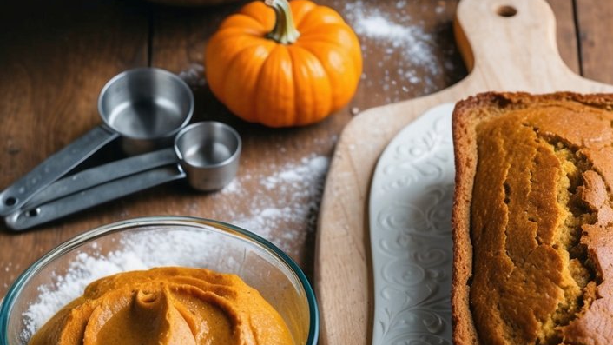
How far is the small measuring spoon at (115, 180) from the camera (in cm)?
111.7
